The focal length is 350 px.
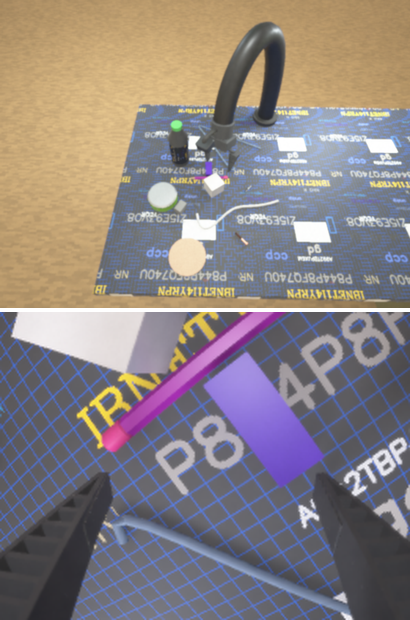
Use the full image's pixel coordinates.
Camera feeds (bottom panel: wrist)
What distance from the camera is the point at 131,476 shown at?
152 millimetres

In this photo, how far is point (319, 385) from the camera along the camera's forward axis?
0.130m

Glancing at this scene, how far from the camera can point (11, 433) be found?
0.519 ft

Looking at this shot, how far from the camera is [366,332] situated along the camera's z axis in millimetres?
121

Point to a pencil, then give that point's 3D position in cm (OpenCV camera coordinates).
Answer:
[214, 355], at (0.3, -4.1, 12.5)

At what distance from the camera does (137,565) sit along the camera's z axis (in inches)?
6.45

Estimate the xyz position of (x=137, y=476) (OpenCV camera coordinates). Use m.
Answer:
(-0.029, 0.005, 0.152)

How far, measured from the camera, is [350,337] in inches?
4.83

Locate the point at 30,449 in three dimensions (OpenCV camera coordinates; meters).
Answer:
(-0.086, -0.007, 0.158)

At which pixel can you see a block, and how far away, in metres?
[264,419], 0.123 metres

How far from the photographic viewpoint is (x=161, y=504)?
6.03 inches

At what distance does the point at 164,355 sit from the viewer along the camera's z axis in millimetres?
124
